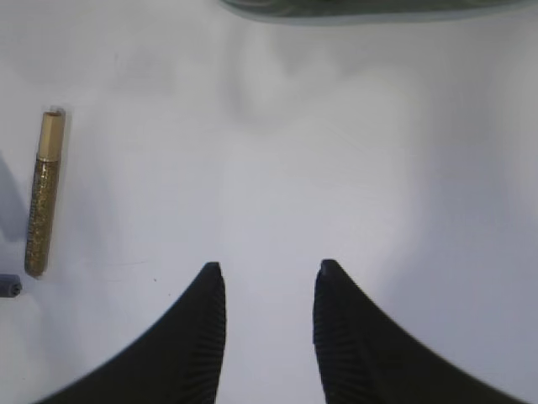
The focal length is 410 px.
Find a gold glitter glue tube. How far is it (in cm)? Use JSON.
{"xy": [49, 153], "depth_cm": 29.0}
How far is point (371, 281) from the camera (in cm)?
27.0
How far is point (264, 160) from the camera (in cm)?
26.5
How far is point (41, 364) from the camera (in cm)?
35.5
